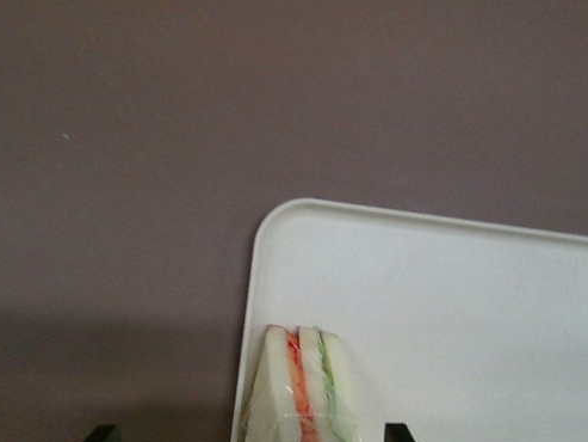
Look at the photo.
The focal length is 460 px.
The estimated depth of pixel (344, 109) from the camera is 324 millimeters.
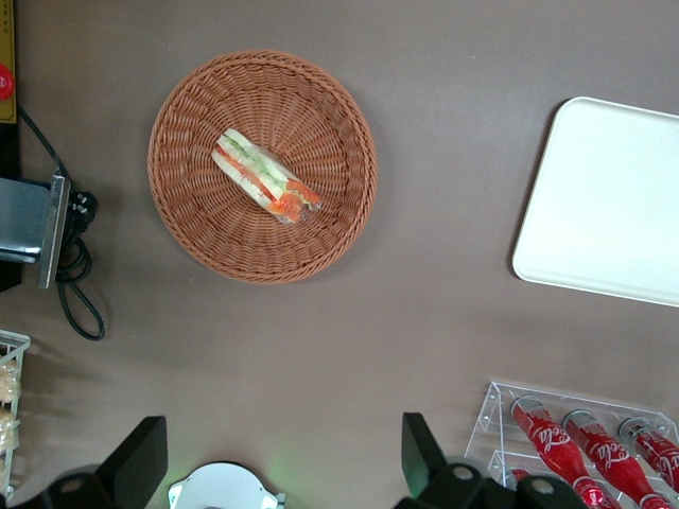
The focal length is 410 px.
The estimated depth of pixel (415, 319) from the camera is 640 millimeters.
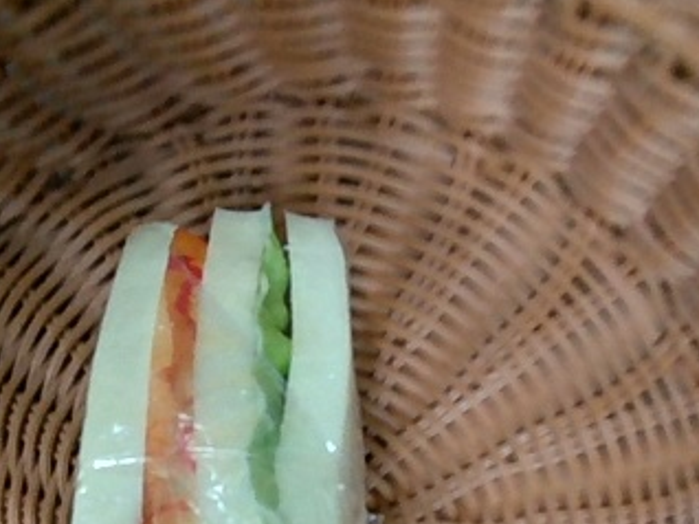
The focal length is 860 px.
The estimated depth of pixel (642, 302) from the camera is 203 millimeters.
